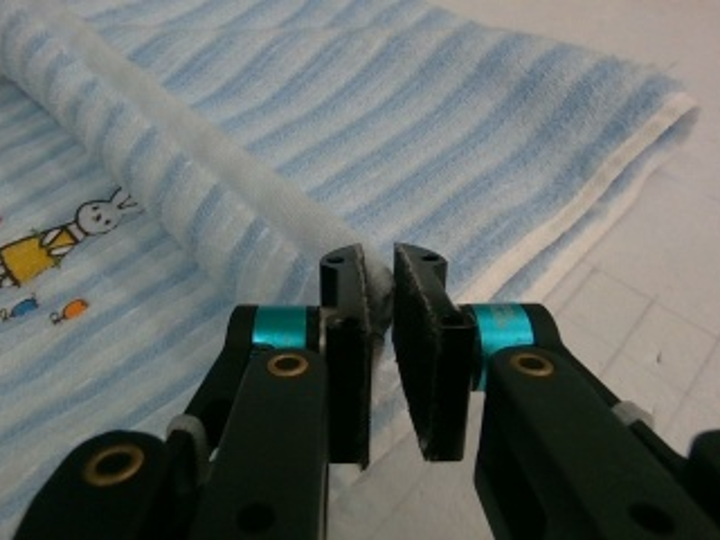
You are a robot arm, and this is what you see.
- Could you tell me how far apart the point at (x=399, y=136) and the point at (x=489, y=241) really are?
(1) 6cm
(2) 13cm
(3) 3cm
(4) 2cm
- (1)
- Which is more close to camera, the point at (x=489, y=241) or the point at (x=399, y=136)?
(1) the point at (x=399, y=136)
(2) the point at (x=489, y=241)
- (2)
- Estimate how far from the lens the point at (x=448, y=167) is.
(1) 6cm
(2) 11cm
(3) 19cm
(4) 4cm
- (3)
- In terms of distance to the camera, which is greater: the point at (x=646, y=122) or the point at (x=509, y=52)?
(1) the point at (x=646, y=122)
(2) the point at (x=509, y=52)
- (2)
